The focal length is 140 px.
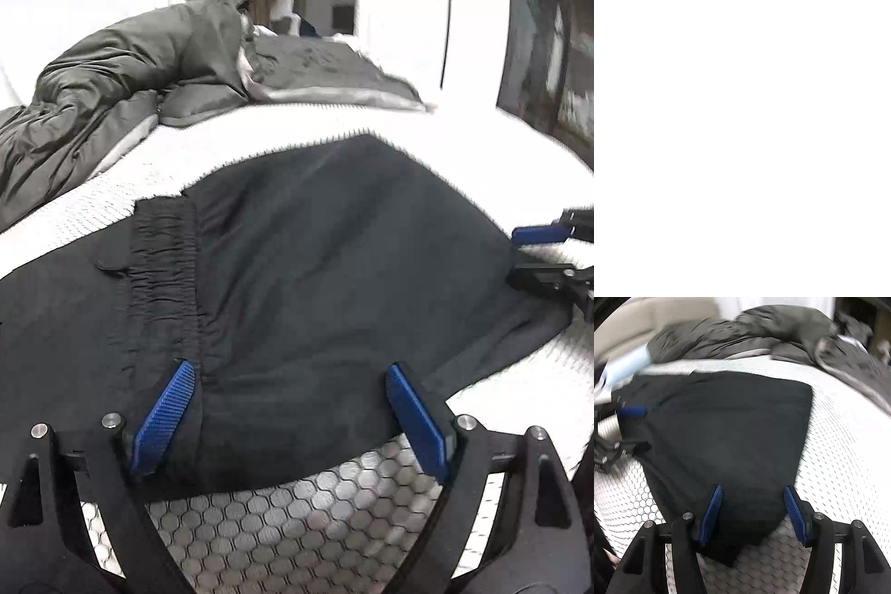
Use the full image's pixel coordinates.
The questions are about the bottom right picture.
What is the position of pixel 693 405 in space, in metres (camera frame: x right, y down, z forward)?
(-0.075, -0.061, 0.198)

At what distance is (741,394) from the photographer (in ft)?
0.68

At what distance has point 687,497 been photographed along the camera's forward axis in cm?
11.9

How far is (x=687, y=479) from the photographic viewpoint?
0.431 ft

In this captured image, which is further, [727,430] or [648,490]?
[727,430]

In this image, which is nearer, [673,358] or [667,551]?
[667,551]

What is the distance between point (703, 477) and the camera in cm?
13.2

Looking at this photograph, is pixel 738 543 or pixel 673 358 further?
pixel 673 358

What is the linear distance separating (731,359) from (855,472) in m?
0.60

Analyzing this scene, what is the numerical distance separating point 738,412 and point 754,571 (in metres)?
0.18

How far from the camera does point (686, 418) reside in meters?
0.19

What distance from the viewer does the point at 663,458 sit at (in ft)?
0.49

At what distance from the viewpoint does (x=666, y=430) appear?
6.99 inches

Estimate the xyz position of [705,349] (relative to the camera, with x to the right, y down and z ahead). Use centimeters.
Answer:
(-17.8, -44.1, 52.1)

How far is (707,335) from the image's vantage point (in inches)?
19.48

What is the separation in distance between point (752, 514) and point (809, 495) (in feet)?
0.21

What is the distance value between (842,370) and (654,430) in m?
0.67
